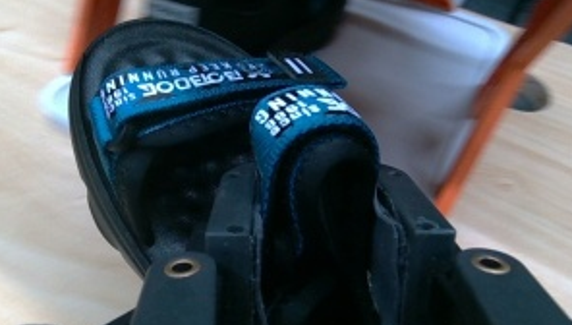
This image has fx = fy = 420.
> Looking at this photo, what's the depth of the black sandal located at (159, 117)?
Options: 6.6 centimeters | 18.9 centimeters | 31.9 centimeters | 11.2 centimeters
11.2 centimeters
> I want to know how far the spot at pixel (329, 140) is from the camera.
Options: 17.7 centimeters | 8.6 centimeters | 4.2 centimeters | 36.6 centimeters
8.6 centimeters
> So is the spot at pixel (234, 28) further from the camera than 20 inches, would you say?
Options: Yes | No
No
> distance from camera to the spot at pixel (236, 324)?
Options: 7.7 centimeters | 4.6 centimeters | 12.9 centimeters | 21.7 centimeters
7.7 centimeters
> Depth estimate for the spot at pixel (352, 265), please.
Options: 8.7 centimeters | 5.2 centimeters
8.7 centimeters
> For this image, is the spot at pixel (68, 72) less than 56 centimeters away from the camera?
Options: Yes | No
Yes
